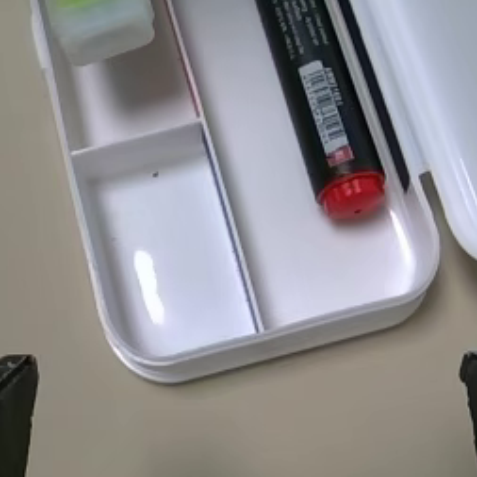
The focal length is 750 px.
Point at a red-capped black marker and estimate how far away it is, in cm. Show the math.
Location: (344, 164)
Edges: (275, 57), (336, 39)
Size in pixels = sqrt((336 - 275)^2 + (57 - 39)^2) = 64 px
Physical size ≈ 1.7 cm
Depth = focal length * physical size / size in pixels = 750 * 1.7 / 64 = 19.9 cm
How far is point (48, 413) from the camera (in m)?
0.193
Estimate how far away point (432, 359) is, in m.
0.192
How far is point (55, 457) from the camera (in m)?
0.191
